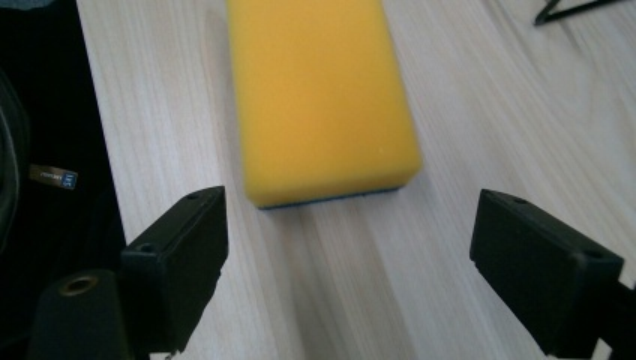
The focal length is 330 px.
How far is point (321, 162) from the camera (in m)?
0.126
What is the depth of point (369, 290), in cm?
14.6
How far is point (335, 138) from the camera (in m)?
0.128
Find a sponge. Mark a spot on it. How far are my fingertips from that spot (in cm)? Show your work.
Where the fingertips would meet: pixel (343, 198), depth: about 11.2 cm
Sponge: pixel (321, 96), depth: about 13.2 cm
Ahead = object depth - fingertip depth = 13.2 - 11.2 = 2.0 cm
Right of the fingertips: about -0.7 cm
Down from the fingertips: about -4.0 cm
Distance = sqrt(ahead^2 + right^2 + down^2) = sqrt(2.0^2 + (-0.7)^2 + (-4.0)^2) = 4.5 cm
